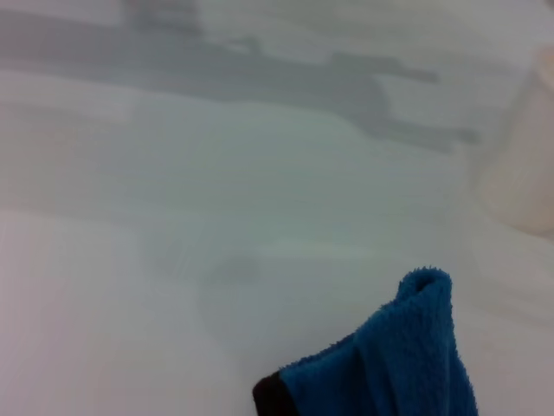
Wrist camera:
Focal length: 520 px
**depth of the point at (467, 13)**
About 0.498 metres.

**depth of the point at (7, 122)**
About 0.325 metres.

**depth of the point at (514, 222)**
About 0.330 metres.

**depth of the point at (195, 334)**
About 0.257 metres.

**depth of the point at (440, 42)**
About 0.458 metres.

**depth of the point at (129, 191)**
About 0.306 metres.

